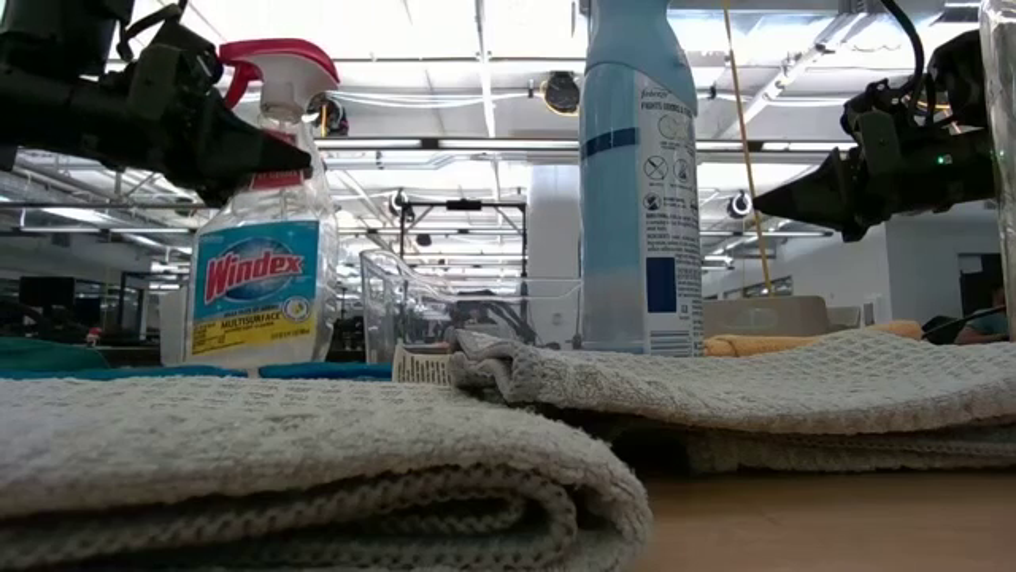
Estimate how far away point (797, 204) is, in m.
0.467
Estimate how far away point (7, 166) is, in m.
0.372
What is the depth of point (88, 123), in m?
0.358
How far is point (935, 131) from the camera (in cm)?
42.2
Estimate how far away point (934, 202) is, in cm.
42.6
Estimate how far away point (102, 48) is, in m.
0.383
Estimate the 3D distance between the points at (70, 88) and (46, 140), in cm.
4.1
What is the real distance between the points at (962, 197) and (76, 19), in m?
0.682
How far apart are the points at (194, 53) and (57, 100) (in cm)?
9.3
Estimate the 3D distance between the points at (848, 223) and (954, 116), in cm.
12.6
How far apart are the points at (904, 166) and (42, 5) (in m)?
0.610
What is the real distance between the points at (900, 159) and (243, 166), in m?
0.476
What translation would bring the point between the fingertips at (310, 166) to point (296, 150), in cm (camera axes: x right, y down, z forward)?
-0.4, -0.8, -1.9
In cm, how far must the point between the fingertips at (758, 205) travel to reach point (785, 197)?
2.5
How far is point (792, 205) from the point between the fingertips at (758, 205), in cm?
3.2
